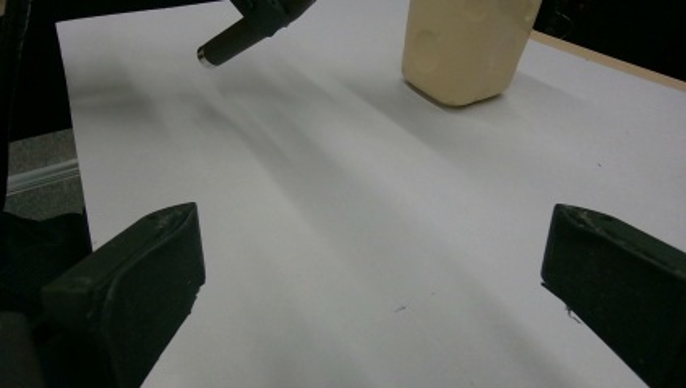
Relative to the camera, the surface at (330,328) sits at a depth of 6.2 inches.
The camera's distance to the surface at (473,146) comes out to 10.5 inches.
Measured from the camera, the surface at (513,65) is 11.6 inches away.
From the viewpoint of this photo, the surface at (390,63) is 14.8 inches away.
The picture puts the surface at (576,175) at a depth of 9.5 inches.
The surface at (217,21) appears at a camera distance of 18.5 inches.
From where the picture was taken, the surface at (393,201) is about 8.7 inches away.
